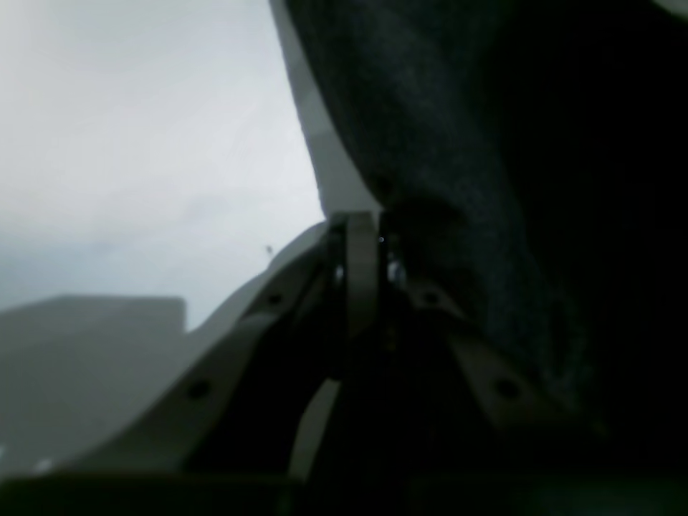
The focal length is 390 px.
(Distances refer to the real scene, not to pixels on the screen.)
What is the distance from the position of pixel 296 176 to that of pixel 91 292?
5.9cm

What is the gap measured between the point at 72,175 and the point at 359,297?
0.247 ft

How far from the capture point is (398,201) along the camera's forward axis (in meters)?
0.110

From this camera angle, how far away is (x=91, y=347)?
100 mm

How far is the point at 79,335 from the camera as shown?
99mm

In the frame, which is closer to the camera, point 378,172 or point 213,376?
point 213,376

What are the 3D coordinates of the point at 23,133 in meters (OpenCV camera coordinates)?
(-0.075, -0.029, 0.093)

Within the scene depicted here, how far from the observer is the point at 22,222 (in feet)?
0.311

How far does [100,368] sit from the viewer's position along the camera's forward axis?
0.101 metres

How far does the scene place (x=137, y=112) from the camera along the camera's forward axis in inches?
3.82

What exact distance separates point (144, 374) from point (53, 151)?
2.32 inches

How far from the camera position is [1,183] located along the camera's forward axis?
0.093 meters

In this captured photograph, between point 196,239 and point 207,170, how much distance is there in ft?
0.059

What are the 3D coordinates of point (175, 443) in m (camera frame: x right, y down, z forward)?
(-0.023, 0.025, 0.053)

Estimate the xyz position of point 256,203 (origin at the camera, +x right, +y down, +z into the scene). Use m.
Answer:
(-0.023, -0.014, 0.104)

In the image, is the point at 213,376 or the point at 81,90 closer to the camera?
the point at 213,376

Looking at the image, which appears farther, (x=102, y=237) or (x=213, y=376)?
(x=102, y=237)

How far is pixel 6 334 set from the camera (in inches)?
3.80

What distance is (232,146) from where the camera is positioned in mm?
102

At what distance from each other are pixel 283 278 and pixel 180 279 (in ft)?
0.100

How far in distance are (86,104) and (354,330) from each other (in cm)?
8.4
